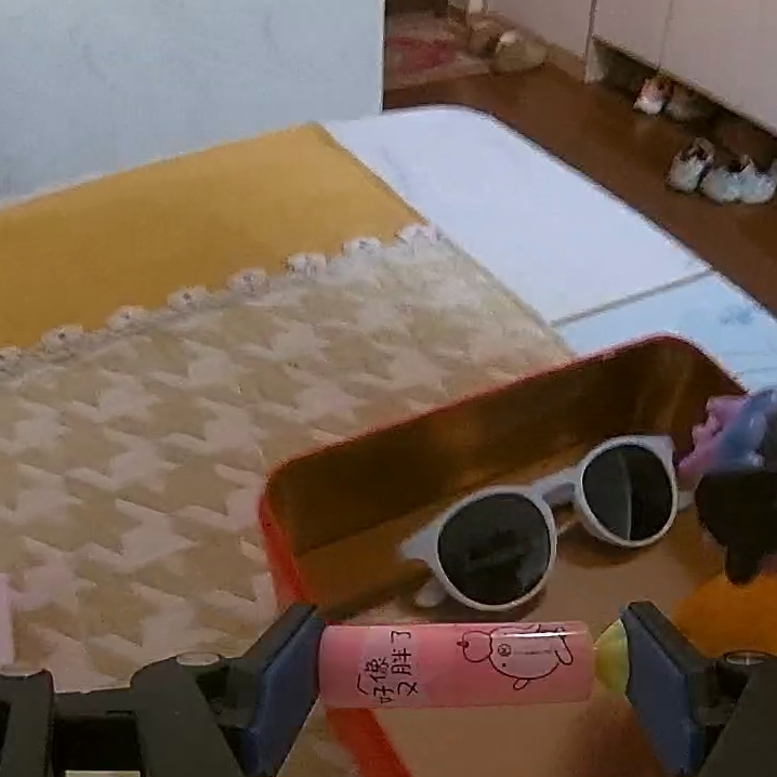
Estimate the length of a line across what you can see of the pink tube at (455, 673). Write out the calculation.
True span ≈ 1.6 cm
Endpoints: (454, 625), (456, 708)
Apparent span = √((456 − 454)² + (708 − 625)²) = 83 px
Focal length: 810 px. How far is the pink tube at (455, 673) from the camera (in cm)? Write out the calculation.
Distance = focal length × true span / apparent span = 810 × 1.6 / 83 = 15.6 cm
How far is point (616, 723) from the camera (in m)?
0.26
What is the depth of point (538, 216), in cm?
49.7
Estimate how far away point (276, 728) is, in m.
0.11
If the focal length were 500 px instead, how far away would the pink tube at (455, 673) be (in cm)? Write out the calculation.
Distance = focal length × true span / apparent span = 500 × 1.6 / 83 = 9.6 cm
